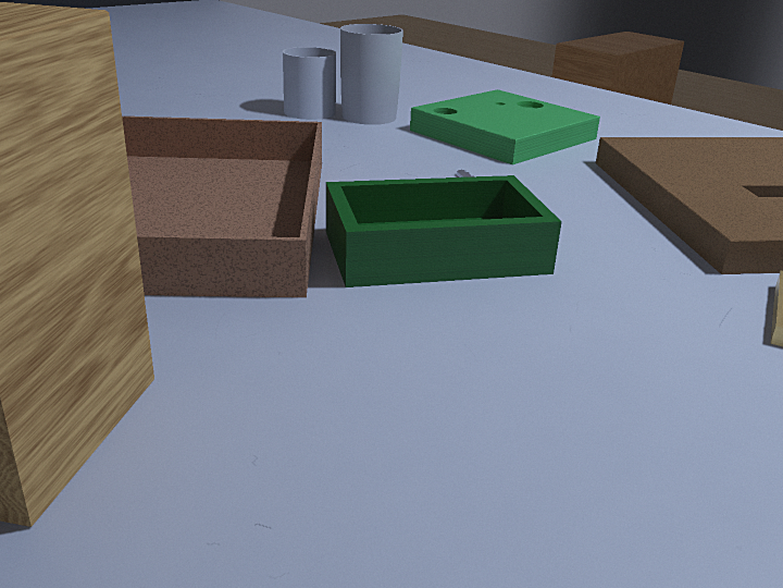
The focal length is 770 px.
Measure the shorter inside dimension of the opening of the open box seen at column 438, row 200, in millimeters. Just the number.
59

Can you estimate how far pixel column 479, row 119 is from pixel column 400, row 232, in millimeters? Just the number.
271

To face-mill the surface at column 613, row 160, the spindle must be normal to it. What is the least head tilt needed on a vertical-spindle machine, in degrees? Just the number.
90

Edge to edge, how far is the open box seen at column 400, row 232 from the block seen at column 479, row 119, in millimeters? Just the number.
118

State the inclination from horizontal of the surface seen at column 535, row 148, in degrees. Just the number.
90

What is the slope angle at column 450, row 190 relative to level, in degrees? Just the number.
90

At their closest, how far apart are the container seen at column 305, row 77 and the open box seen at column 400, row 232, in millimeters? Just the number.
247

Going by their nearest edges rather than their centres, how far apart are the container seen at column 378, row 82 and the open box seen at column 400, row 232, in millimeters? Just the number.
225

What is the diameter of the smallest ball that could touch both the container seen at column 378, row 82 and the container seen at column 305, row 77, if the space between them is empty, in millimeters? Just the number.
5

